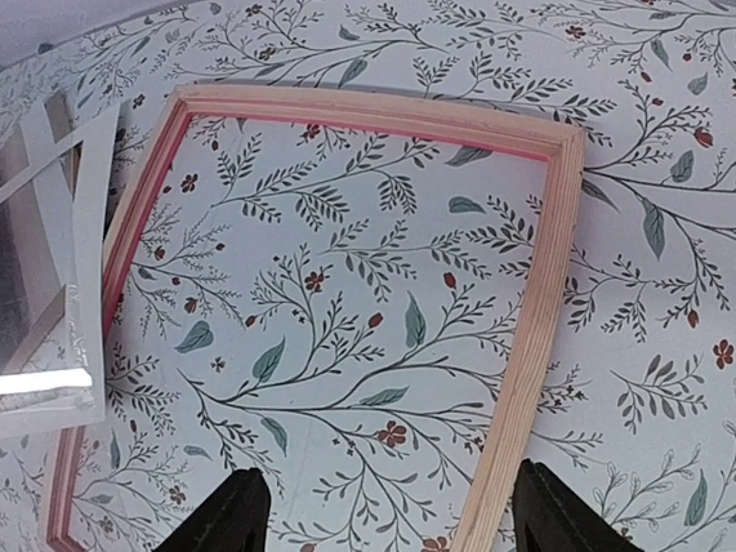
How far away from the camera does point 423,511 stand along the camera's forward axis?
22.7 centimetres

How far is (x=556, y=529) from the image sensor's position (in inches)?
2.65

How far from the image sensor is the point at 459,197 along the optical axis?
0.883ft

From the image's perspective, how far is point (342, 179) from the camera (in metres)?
0.293

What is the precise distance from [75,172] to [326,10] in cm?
29.1

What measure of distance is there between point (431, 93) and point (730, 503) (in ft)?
1.120

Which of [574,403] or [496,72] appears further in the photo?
[496,72]

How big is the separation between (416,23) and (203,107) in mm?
189

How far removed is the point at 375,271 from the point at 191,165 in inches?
7.20

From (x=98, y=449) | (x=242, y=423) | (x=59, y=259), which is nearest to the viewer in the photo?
(x=242, y=423)

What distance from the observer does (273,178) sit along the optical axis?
307mm

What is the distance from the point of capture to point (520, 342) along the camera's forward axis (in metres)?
0.237

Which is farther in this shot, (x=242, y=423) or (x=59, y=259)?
(x=59, y=259)

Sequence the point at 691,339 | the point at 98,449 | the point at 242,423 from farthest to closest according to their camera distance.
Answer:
the point at 98,449, the point at 242,423, the point at 691,339

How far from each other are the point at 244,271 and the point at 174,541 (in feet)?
0.791

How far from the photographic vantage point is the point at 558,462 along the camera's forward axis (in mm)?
215

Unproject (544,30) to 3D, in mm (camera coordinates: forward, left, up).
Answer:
(286, -137, 191)

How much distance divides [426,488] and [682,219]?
229 mm

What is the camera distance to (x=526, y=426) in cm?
22.4

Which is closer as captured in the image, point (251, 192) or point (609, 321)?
point (609, 321)

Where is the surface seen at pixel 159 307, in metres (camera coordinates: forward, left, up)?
(0.305, 0.157, -0.024)

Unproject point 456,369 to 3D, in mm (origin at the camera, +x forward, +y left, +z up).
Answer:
(244, -50, -53)

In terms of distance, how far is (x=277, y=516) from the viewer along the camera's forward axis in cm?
24.6
